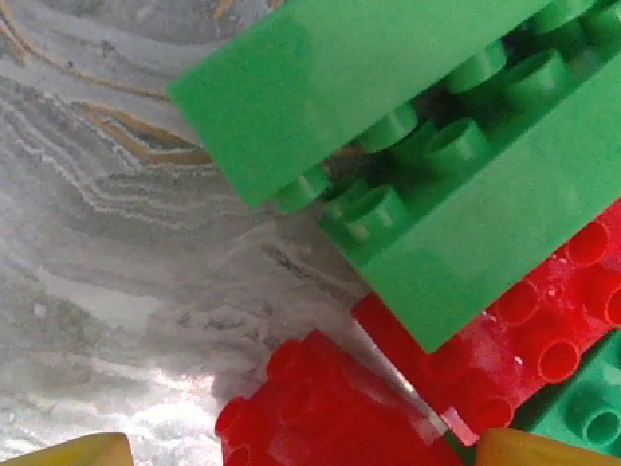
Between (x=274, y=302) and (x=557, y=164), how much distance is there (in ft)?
0.191

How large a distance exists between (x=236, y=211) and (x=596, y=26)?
6.6cm

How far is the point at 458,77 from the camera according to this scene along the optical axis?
7.7 cm

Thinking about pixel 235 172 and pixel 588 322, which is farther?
pixel 588 322

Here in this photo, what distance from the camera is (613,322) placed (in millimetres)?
99

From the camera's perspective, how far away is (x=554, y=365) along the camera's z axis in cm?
10.1

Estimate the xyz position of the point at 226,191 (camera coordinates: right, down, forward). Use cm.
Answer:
(-1.6, -0.8, 10.1)

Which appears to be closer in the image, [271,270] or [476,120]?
[476,120]

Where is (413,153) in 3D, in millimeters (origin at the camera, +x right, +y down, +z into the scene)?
(17, -13, 86)

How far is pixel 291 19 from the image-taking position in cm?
6.7

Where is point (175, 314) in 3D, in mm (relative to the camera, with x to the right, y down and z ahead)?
(-27, 17, 104)

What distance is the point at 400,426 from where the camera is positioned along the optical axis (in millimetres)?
95

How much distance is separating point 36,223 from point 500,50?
0.272 ft

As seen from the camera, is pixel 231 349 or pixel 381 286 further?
pixel 231 349

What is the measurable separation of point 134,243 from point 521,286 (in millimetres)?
71

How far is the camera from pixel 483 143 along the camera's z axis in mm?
79

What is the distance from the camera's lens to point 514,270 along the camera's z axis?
0.269 ft

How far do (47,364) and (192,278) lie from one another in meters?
0.034

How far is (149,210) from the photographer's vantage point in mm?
99

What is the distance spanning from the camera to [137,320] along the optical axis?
10.3cm

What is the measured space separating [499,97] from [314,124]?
32 mm
